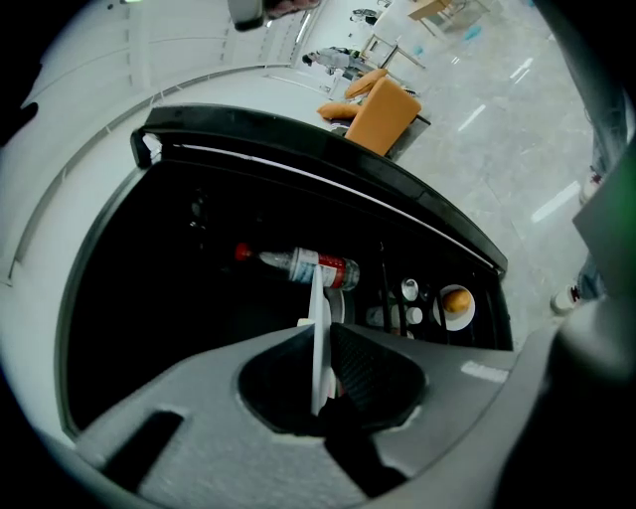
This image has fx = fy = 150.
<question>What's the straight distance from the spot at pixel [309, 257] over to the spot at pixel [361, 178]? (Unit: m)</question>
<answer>Approx. 0.152 m.</answer>
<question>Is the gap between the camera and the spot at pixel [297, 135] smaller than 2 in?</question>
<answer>Nope.</answer>
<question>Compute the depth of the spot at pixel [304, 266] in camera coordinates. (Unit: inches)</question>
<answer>Approx. 10.0 in.</answer>
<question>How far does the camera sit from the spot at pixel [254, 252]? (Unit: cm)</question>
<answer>Approx. 24.0 cm.</answer>
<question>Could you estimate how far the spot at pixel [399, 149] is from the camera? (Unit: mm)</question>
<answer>Approx. 1134 mm.</answer>
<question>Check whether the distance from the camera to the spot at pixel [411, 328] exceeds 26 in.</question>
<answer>Nope.</answer>
